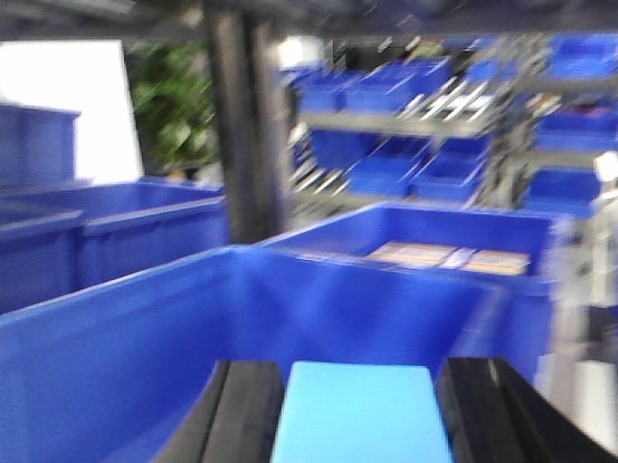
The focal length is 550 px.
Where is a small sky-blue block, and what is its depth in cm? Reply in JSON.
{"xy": [360, 436], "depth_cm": 9.1}
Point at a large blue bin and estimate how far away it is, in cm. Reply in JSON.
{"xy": [168, 369], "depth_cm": 56.8}
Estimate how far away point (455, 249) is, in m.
1.034
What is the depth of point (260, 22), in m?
0.874
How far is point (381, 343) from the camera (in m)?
0.606
